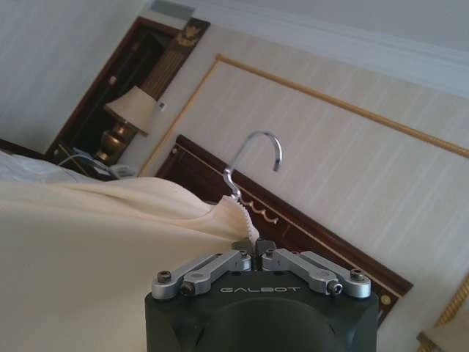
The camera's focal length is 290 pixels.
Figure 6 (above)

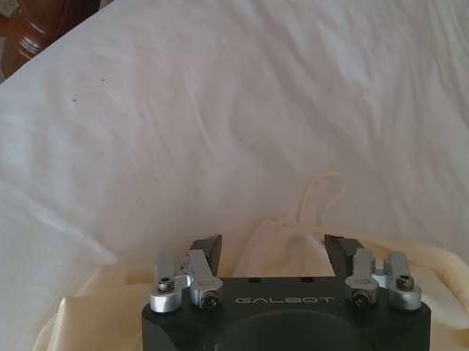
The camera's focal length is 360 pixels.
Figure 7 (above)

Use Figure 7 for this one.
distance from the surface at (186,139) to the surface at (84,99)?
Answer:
Approximately 0.2 feet.
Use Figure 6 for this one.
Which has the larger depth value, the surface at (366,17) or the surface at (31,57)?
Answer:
The surface at (31,57), I'd say.
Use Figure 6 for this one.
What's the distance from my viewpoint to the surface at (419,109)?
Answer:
Close to 5.9 feet.
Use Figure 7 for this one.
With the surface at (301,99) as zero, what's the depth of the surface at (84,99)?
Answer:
About -0.4 feet.
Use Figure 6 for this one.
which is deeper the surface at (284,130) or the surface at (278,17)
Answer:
The farther one is the surface at (278,17).
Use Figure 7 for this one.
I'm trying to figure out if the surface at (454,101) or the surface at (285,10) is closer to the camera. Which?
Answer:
The nearer one is the surface at (285,10).
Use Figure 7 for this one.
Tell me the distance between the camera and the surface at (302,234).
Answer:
Somewhere near 0.8 feet.
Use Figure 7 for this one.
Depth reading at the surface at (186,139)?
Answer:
I'd say 0.8 feet.
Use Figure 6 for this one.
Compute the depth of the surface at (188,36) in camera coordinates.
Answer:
Estimated at 9.6 feet.
